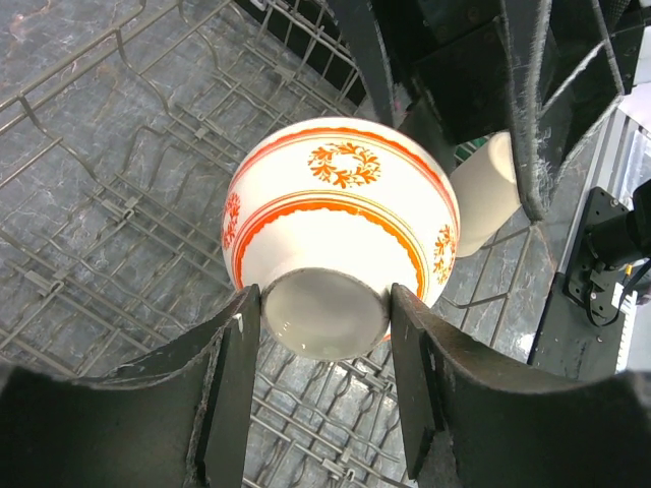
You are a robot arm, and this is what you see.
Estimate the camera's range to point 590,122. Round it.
Its depth is about 16 centimeters.

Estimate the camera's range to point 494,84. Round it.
Its depth is about 19 centimeters.

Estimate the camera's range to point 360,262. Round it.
Its depth is about 14 centimeters.

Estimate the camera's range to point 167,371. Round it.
Its depth is about 7 centimeters.

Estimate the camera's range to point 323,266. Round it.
Its depth is about 13 centimeters.

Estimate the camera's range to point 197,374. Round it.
Its depth is about 7 centimeters.

